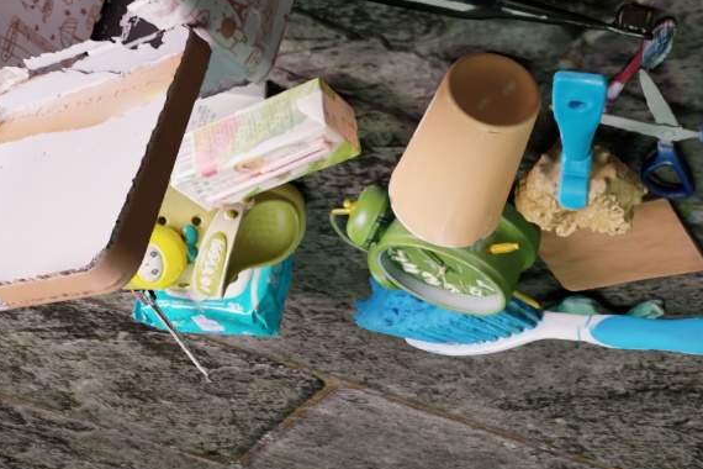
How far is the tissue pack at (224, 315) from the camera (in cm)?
94.7
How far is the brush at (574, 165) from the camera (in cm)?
65.3
